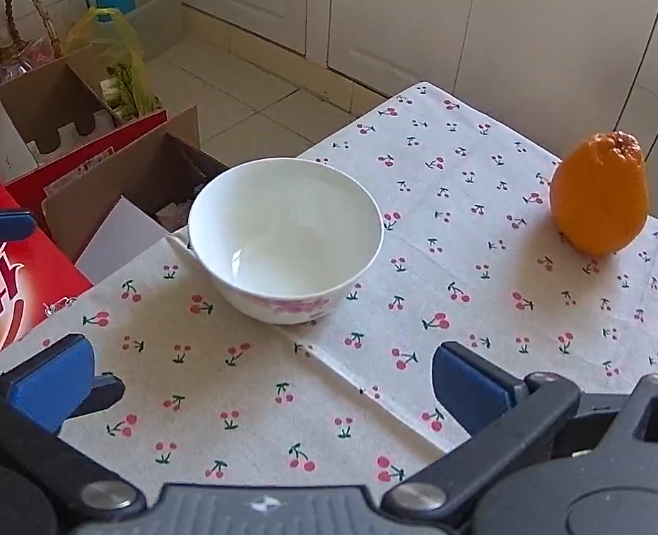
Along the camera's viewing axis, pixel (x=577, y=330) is 0.333 m out.
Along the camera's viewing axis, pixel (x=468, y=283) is 0.350 m out.
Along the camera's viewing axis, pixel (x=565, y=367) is 0.314 m out.
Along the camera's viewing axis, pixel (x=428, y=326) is 0.327 m out.
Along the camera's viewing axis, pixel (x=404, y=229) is 0.374 m out.
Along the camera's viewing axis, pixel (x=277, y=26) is 1.379 m out.
